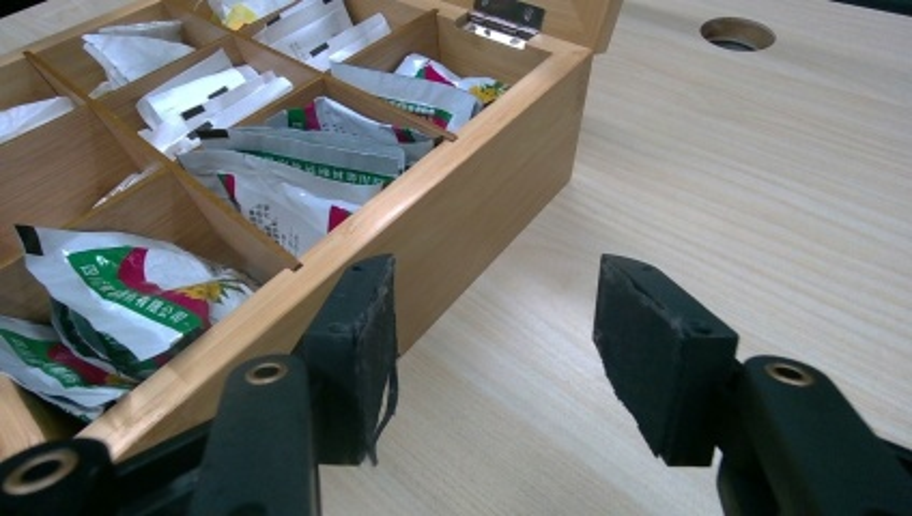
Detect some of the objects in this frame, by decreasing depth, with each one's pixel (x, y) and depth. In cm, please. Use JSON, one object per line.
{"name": "white paper packet", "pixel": [162, 29], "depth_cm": 24.6}
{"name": "white paper packet", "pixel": [304, 44], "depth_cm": 24.2}
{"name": "white paper packet", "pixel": [347, 44], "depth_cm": 23.5}
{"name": "white green snack packet", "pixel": [416, 65], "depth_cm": 21.7}
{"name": "white paper packet", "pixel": [125, 61], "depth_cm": 21.0}
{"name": "white paper packet", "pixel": [155, 108], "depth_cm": 20.4}
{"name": "white green snack packet", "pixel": [325, 115], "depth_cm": 18.6}
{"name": "white green snack packet", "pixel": [446, 106], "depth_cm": 18.4}
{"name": "wooden compartment box", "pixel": [444, 220], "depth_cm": 16.8}
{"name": "white green snack packet", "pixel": [207, 166], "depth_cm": 16.6}
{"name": "white green snack packet", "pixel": [368, 162], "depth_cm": 15.6}
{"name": "white green snack packet", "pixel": [33, 355], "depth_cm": 13.1}
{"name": "white green snack packet", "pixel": [147, 297], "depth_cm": 12.9}

